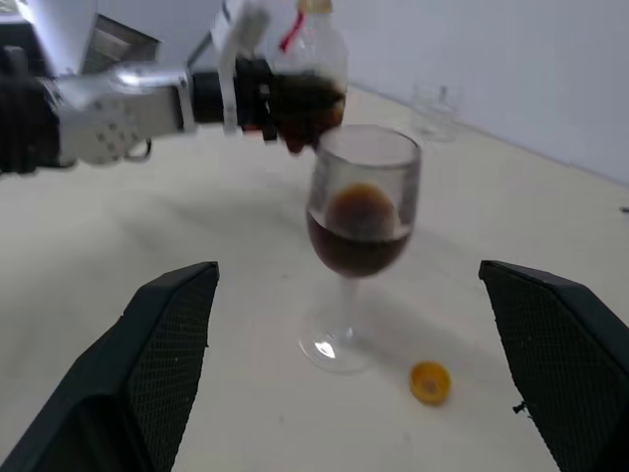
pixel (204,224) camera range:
430 millimeters
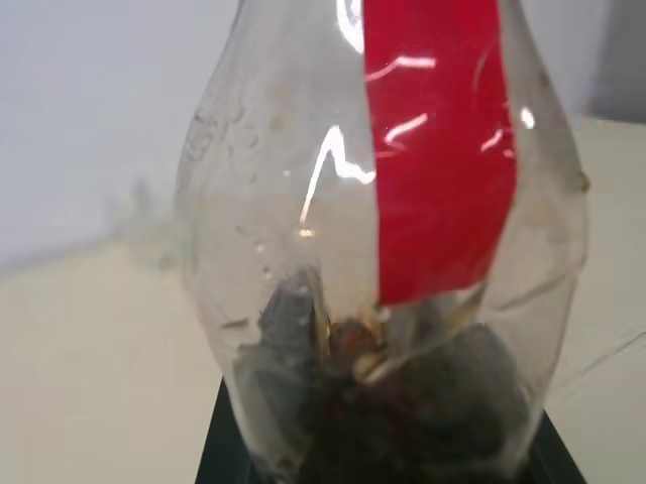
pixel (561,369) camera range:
238 millimeters
